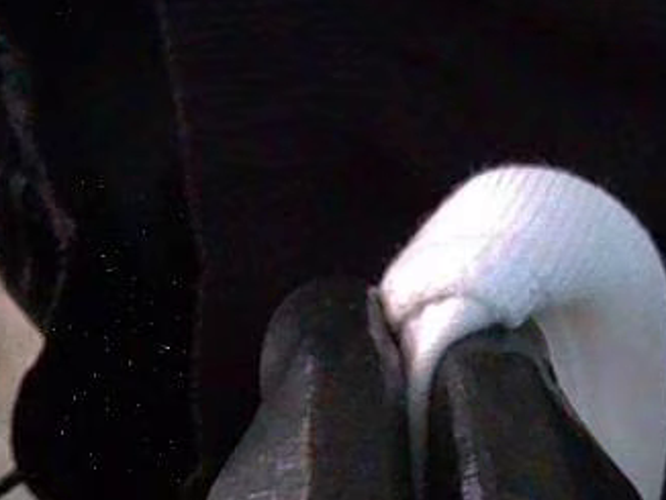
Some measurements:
Question: how far away is the spot at pixel (344, 386) from the camera in this shot
Answer: 6.8 cm

Question: Compute the depth of the spot at pixel (252, 90) in camera coordinates.
Answer: 11.2 cm

Question: does the spot at pixel (391, 468) sit further than 3 cm away from the lens
(Y/N)
Answer: Y

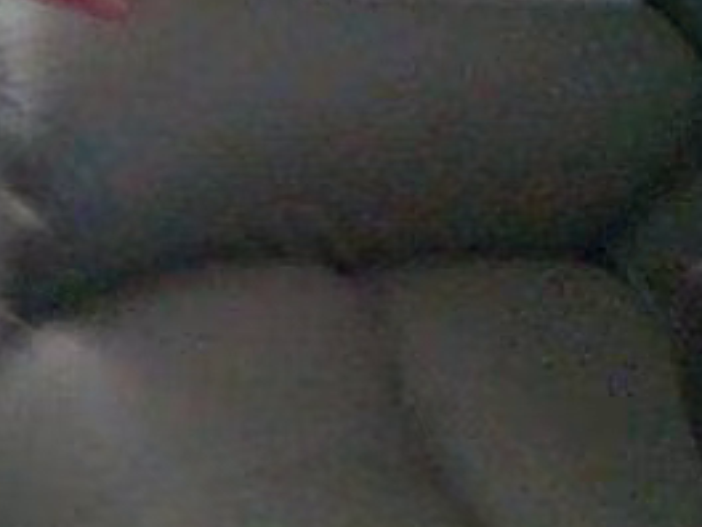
Question: how far away is the spot at pixel (259, 424) from the camera in this shot
Answer: 54.6 cm

Question: Compute the depth of the spot at pixel (235, 437) in camera coordinates.
Answer: 53.6 cm

Question: does the spot at pixel (152, 440) sit further than 40 cm away from the lens
(Y/N)
Answer: Y

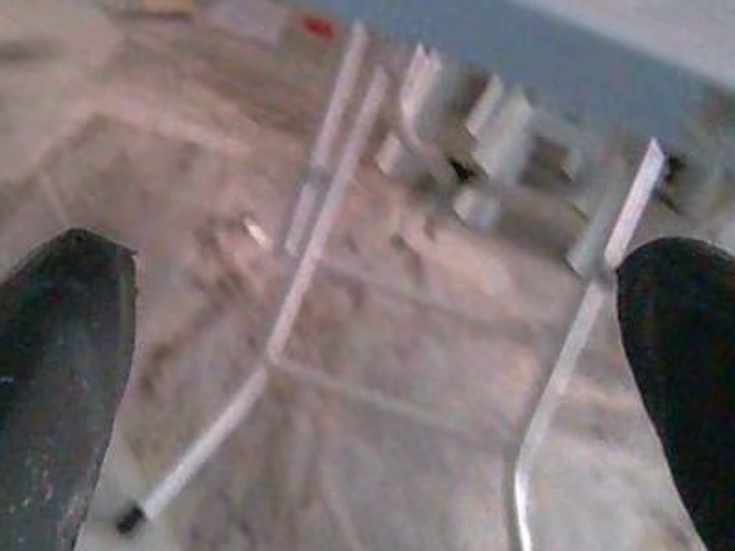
Question: how far away is the spot at pixel (671, 259) from the camera in this shot
Answer: 9.4 cm

Question: Compute the depth of the spot at pixel (318, 389) in camera coordinates.
Answer: 104.9 cm

Question: does the spot at pixel (421, 448) sit further than 200 cm away from the lens
(Y/N)
Answer: N

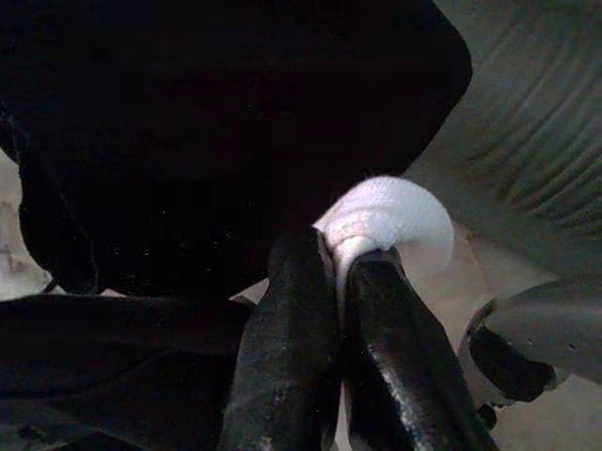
Question: how far away is the spot at pixel (442, 237) from the camera in this shot
Answer: 9.7 cm

Question: Compute the depth of the spot at pixel (523, 160) in camera coordinates.
Answer: 43.1 cm

Question: does the spot at pixel (584, 161) sit further than 80 cm away from the lens
(Y/N)
Answer: N

